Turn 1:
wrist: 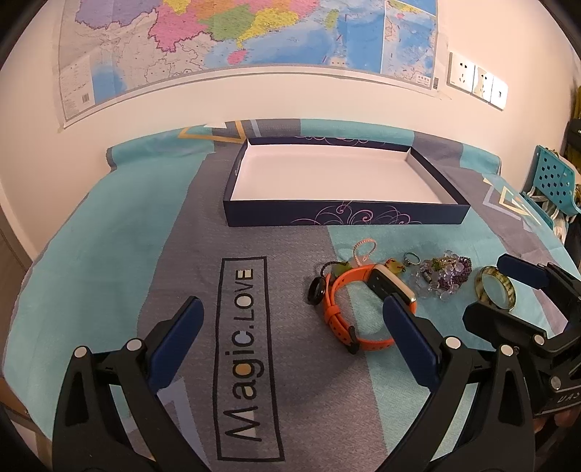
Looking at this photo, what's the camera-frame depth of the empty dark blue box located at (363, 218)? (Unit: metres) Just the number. 0.222
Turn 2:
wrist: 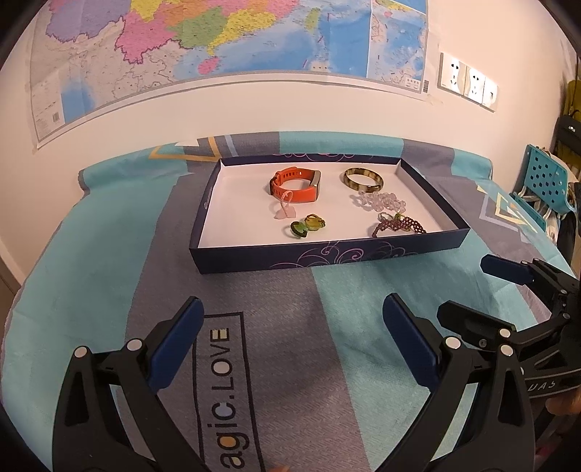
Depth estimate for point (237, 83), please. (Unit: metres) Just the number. 0.301
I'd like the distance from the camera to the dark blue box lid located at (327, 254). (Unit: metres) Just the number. 0.189
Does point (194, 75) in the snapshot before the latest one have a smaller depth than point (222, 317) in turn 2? No.
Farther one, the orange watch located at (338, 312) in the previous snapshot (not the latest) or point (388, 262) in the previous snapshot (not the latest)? point (388, 262) in the previous snapshot (not the latest)
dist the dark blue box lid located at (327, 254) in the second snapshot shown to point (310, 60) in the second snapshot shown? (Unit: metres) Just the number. 0.325
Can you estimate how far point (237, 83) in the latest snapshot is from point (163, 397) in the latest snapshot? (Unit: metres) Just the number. 0.412
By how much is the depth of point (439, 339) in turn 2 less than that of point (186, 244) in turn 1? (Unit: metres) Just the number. 0.137
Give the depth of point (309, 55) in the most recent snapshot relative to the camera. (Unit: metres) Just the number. 0.284
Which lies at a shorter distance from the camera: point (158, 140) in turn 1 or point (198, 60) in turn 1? point (198, 60) in turn 1
